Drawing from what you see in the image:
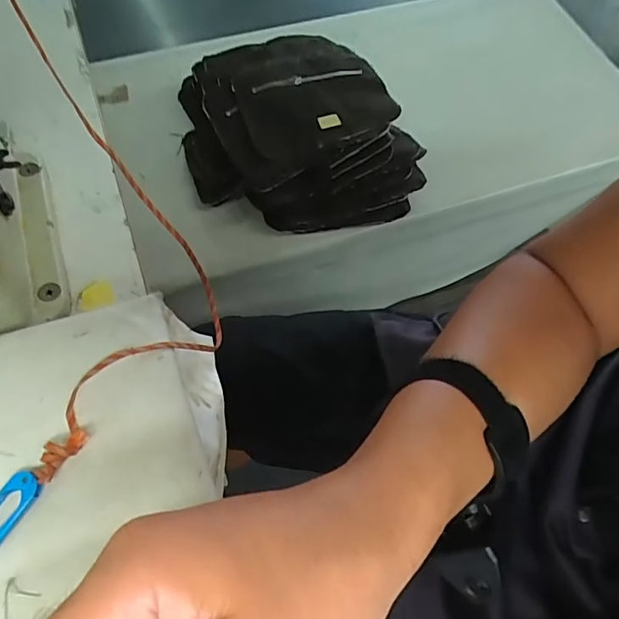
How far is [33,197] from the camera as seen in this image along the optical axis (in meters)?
0.383

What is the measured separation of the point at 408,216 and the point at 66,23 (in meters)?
0.443

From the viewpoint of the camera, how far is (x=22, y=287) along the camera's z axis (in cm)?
33.2

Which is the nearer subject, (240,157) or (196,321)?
(240,157)

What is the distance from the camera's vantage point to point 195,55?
25.37 inches

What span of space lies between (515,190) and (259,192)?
372mm

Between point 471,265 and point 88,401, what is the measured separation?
758 millimetres

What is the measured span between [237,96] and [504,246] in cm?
55.7

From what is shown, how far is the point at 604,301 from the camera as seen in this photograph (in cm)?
29.2

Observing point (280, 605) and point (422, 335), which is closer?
point (280, 605)

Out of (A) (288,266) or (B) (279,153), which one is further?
(A) (288,266)

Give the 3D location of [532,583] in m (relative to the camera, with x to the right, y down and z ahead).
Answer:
(0.168, 0.206, 0.369)

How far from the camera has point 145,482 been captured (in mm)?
282

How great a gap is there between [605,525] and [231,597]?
1.059 ft

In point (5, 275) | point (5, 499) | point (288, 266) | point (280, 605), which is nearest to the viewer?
point (280, 605)

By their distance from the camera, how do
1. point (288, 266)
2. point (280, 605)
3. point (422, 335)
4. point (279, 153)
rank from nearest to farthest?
point (280, 605), point (422, 335), point (279, 153), point (288, 266)

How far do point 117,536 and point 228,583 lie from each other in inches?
1.52

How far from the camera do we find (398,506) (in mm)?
169

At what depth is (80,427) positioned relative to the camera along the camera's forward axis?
293 millimetres

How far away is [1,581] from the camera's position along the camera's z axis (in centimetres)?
25.6

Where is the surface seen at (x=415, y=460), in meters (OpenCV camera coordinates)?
(0.040, 0.057, 0.185)

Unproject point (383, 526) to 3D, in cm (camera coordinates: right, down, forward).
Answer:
(2.4, 7.2, 16.1)

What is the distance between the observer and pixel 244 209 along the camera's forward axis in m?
0.625
